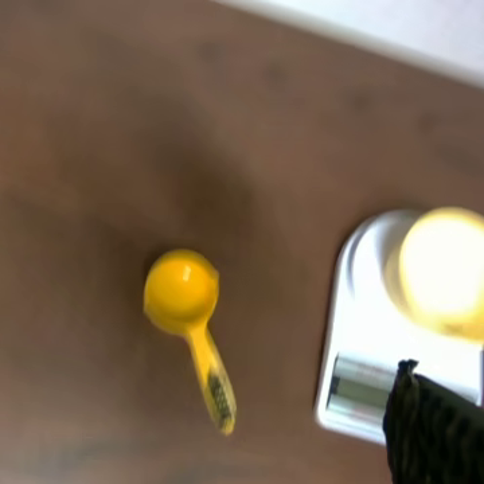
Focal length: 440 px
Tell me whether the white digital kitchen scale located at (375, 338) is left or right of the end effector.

right

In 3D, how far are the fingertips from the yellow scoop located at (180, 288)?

294 millimetres

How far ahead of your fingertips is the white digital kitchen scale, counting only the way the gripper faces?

254 millimetres

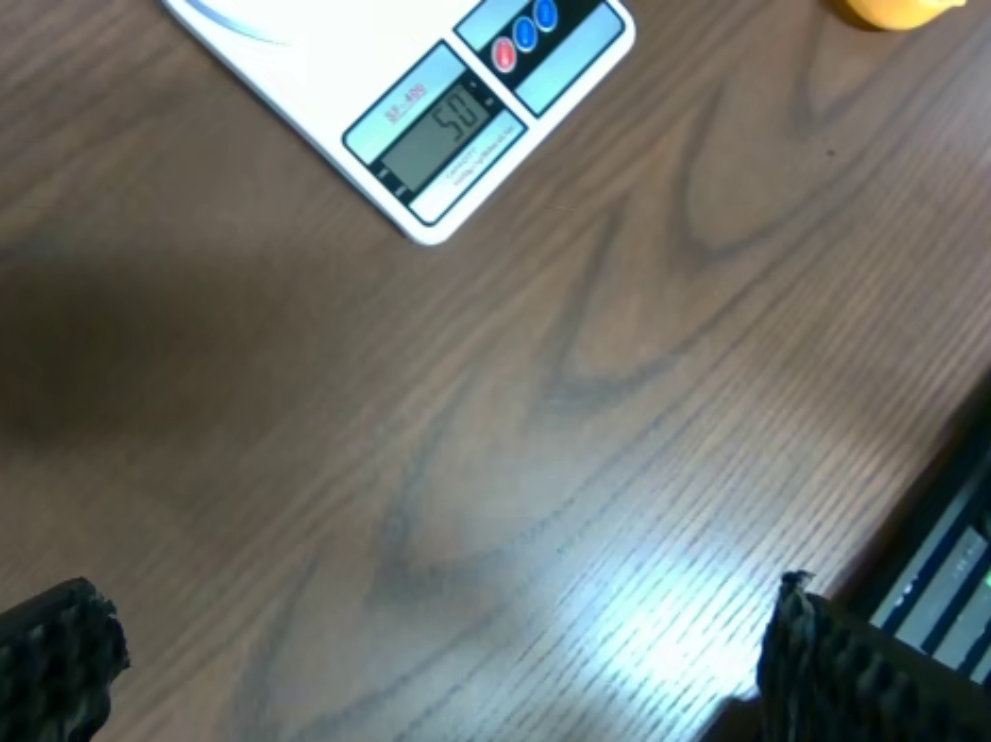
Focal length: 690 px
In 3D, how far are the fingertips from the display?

261 millimetres

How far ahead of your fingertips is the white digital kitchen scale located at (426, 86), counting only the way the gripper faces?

262 millimetres

